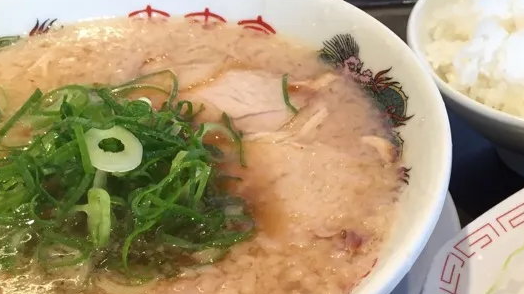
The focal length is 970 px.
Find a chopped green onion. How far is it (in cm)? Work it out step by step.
Pixel: (114, 156)
Edge pixels: (84, 140), (142, 159)
Size in the image = √((142 - 84)² + (159 - 140)²) = 61 px
Real size ≈ 1.7 cm
Distance = focal length · real size / size in the image = 970 · 1.7 / 61 = 27.0 cm
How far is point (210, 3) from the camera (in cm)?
34.7
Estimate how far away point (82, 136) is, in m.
0.274
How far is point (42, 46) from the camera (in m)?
0.342
